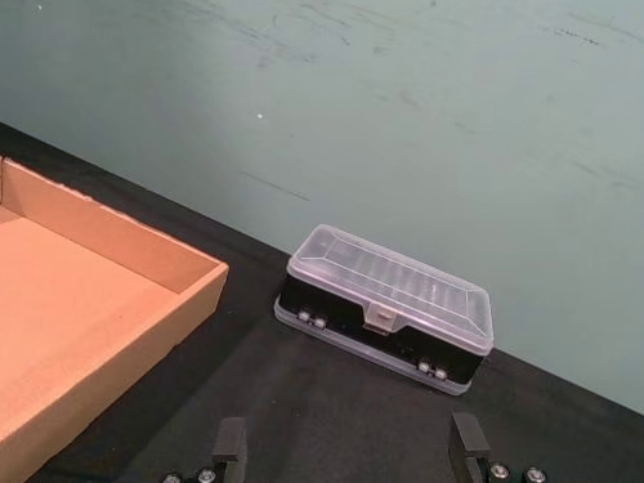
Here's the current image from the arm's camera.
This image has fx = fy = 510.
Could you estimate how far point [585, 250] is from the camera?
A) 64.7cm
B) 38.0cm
A)
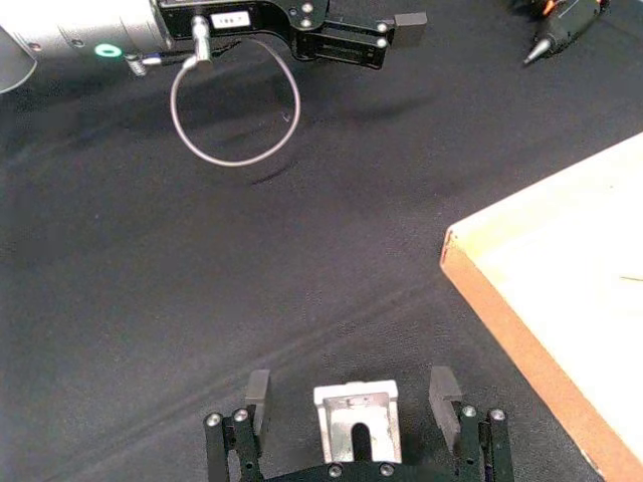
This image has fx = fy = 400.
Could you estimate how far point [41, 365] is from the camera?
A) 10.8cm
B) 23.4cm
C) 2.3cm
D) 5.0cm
B)
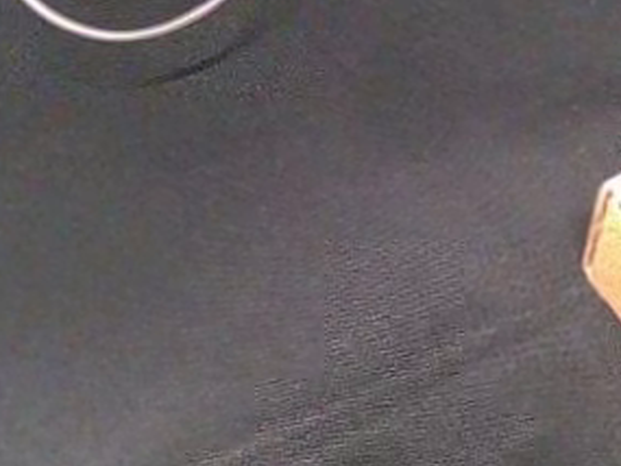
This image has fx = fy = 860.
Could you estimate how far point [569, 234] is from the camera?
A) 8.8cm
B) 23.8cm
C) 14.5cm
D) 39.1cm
B)
